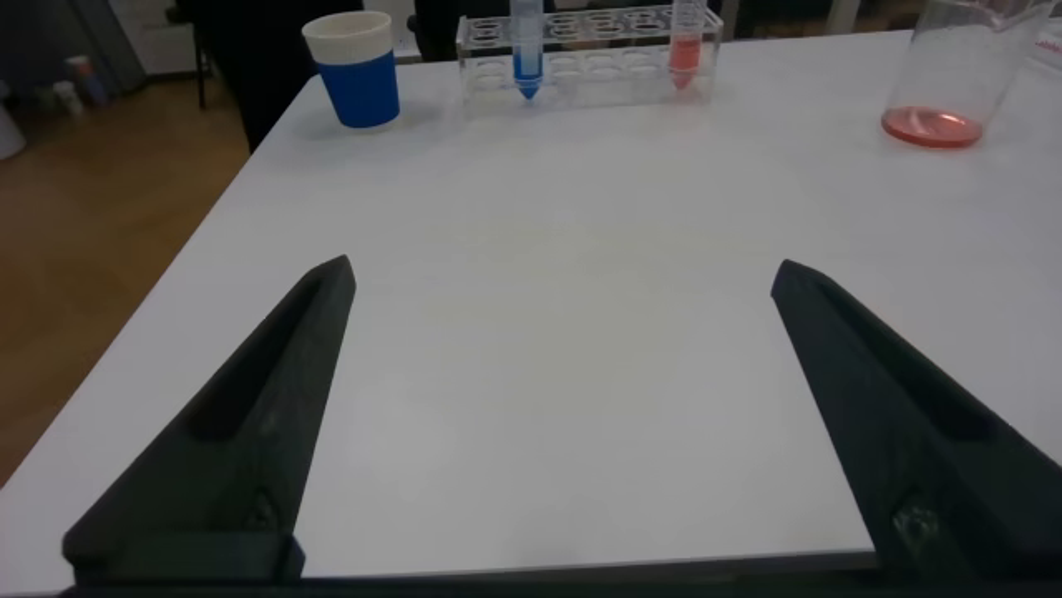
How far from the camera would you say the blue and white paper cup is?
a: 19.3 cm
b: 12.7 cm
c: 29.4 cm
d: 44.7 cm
d
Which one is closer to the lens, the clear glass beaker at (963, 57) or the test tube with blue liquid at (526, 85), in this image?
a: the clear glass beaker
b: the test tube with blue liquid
a
